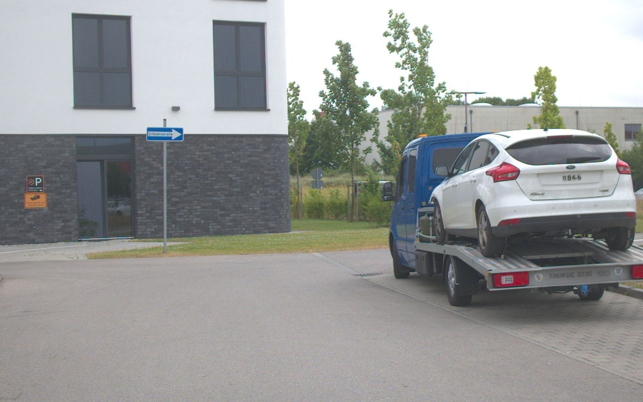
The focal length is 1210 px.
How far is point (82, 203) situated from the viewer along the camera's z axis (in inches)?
1279

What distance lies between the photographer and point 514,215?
44.0ft

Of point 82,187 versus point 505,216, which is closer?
point 505,216

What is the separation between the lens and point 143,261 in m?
24.7

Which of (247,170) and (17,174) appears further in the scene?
(247,170)

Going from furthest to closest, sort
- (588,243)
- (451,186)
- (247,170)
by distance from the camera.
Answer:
(247,170), (451,186), (588,243)

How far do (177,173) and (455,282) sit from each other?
749 inches

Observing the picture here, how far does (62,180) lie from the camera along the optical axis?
1272 inches

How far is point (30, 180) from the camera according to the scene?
105ft

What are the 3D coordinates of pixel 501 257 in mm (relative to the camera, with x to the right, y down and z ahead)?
(2072, 647, 13877)

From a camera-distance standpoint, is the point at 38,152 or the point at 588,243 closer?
the point at 588,243

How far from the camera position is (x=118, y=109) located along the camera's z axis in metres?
33.0

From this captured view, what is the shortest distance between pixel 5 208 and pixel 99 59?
16.1 feet

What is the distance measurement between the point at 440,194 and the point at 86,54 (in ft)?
57.3

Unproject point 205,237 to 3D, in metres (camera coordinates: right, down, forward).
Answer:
(-3.16, 1.00, 32.70)

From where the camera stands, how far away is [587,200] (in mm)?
13384

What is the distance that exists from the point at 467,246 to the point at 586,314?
2.53 m

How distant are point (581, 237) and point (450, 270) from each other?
12.2ft

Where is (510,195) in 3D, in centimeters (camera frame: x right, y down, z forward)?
(211, -6, 1348)

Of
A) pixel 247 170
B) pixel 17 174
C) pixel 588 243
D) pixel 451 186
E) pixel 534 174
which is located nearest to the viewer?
pixel 534 174

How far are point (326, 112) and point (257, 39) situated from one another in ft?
33.5

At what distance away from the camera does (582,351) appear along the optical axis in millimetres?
11373

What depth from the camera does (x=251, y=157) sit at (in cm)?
3479
